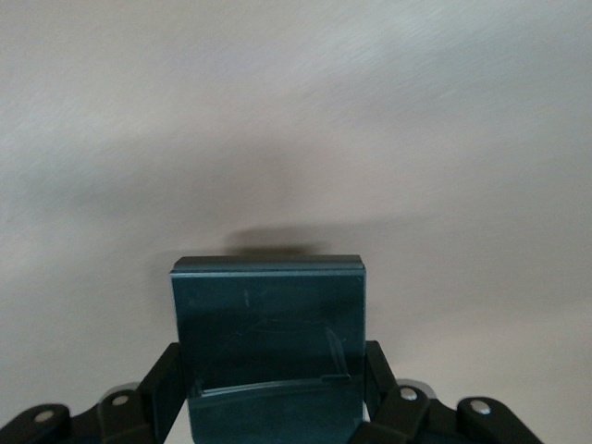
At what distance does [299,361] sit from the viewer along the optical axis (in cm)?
12.7

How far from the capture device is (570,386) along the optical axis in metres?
0.205

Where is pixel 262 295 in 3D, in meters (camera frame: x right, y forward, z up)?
(-0.012, 0.122, -0.025)

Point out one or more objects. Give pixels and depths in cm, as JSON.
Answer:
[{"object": "black phone", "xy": [269, 315], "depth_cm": 12.4}]

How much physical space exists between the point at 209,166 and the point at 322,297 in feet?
0.242

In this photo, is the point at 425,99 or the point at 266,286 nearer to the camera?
the point at 266,286

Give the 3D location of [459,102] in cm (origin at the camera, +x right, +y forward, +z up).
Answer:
(6.9, 15.3, 5.2)

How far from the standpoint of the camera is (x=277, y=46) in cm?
14.1

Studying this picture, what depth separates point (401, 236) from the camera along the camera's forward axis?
169mm

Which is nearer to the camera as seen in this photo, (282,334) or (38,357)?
(282,334)

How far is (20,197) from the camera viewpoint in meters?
0.150

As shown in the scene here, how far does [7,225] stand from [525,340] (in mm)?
260

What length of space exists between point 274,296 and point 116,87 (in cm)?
10.3

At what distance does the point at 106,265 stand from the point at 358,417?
0.409ft

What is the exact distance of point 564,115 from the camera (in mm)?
158

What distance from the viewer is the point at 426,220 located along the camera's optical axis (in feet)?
0.549

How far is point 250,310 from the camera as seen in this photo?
0.405 feet

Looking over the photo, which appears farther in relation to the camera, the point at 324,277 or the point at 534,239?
the point at 534,239
